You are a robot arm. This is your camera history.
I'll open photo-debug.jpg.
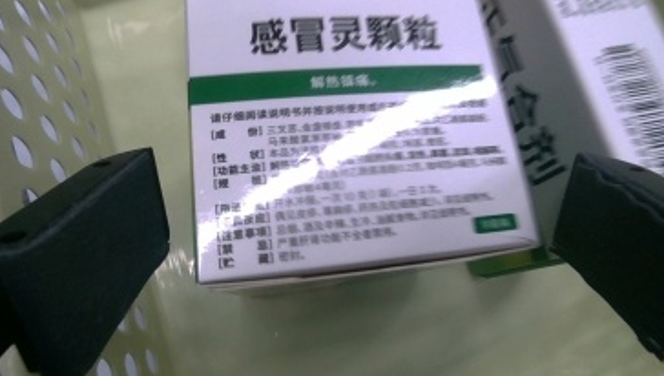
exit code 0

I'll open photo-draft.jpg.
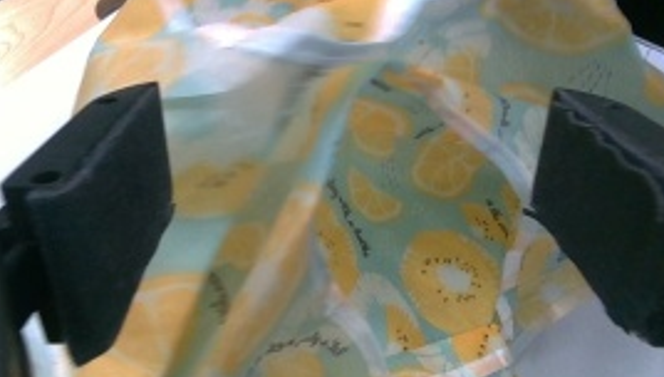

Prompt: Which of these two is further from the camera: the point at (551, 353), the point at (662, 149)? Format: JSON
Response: {"estimate": "point at (551, 353)"}

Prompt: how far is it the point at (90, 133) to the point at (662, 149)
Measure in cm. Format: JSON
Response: {"estimate_cm": 9.1}

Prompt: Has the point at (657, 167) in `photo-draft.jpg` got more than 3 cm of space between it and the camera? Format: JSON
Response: {"estimate": true}

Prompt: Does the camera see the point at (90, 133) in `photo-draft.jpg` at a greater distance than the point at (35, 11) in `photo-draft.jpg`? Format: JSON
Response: {"estimate": false}

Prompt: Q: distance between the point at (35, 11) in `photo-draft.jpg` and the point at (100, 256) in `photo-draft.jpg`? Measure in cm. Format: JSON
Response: {"estimate_cm": 44.6}

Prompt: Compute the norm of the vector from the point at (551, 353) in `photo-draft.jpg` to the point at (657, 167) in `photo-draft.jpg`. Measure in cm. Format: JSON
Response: {"estimate_cm": 28.1}

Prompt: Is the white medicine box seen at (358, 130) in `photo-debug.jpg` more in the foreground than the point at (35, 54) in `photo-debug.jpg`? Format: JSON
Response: {"estimate": true}

